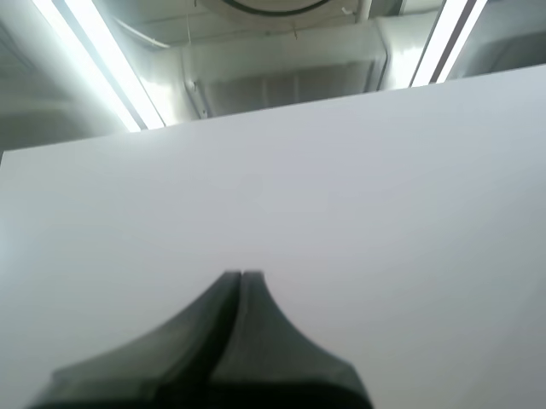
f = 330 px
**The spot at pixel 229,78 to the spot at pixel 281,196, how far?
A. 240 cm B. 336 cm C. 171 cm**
C

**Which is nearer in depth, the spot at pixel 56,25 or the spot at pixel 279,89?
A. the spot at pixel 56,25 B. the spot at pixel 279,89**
A

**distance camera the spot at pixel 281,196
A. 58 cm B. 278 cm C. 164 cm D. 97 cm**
A

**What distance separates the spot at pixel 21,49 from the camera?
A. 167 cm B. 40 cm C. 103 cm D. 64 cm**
A

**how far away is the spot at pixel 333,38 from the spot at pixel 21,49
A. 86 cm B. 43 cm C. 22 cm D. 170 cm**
D

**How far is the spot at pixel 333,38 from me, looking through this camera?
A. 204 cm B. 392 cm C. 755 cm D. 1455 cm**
A

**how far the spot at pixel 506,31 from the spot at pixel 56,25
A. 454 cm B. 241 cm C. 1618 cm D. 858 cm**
B

